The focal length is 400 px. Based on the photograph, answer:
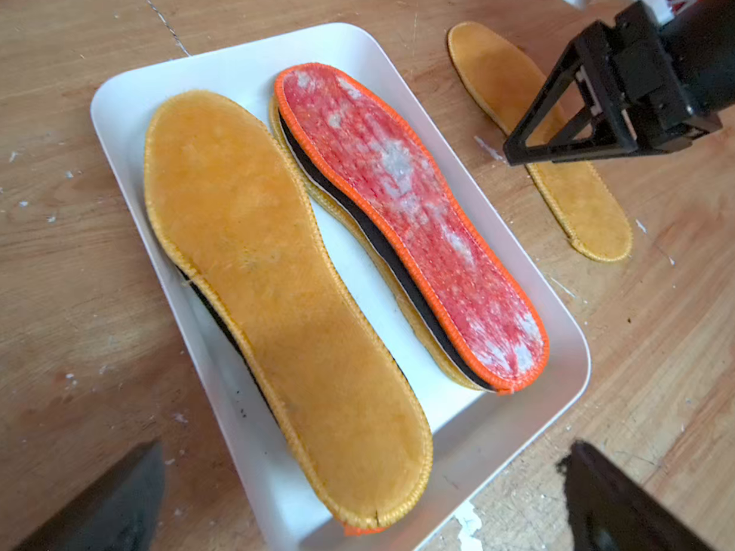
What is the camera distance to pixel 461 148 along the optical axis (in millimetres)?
310

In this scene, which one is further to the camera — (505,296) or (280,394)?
(505,296)

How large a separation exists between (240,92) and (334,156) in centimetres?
8.5

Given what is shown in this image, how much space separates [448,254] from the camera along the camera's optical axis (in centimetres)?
24.2

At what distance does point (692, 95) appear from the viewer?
212mm

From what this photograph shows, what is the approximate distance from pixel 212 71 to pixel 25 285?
15.3 centimetres

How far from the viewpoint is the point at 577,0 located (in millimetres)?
256

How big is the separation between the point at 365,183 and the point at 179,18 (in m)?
0.197

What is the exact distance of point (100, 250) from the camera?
220 mm

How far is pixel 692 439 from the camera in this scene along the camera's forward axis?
0.275m

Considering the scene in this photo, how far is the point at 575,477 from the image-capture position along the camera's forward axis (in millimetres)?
95

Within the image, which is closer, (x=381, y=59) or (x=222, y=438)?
(x=222, y=438)

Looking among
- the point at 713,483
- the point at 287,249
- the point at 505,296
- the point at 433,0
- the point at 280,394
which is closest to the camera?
the point at 280,394

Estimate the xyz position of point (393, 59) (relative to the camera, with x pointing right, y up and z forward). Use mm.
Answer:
(22, 172, 326)

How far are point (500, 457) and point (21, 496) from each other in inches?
8.54

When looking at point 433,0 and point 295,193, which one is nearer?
point 295,193

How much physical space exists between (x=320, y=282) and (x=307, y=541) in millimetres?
114

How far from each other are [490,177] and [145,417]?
268 mm

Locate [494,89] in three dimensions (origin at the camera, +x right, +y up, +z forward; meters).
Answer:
(0.110, 0.153, 0.340)

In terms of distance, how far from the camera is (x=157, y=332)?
21.4 cm

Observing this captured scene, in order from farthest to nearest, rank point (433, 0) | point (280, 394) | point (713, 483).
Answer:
point (433, 0) > point (713, 483) > point (280, 394)

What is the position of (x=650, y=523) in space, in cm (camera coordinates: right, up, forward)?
(4.8, -3.9, 7.4)

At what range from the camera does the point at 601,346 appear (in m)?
0.282
